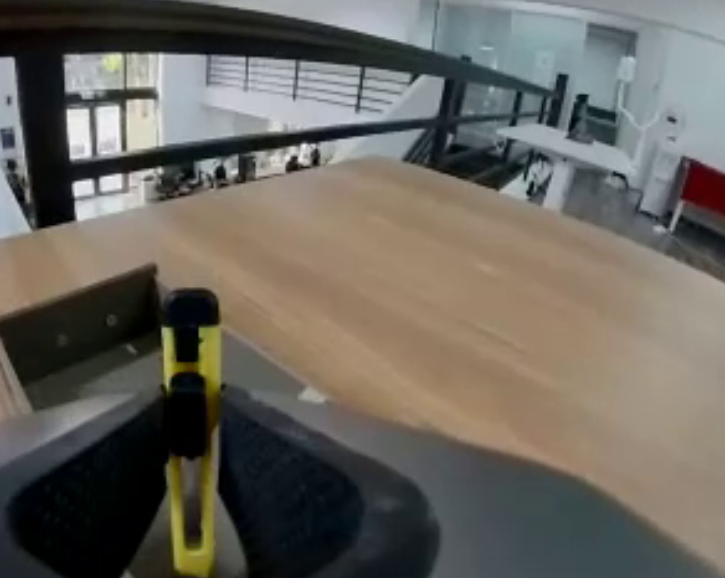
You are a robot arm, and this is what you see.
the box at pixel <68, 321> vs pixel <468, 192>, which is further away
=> pixel <468, 192>
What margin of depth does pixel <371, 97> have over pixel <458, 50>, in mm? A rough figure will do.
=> ~758 mm
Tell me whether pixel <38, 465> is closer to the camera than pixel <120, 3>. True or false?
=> true
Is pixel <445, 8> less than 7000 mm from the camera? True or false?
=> true
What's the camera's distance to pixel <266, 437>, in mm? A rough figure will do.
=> ~92 mm
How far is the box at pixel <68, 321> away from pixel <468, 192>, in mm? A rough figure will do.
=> ~705 mm
